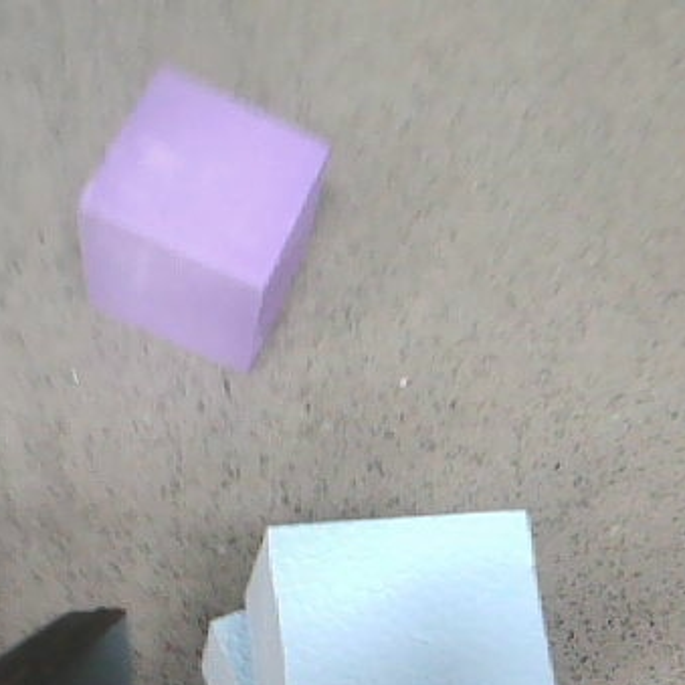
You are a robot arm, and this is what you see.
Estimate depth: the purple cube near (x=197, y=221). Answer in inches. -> 12.0in
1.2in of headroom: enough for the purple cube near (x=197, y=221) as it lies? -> no
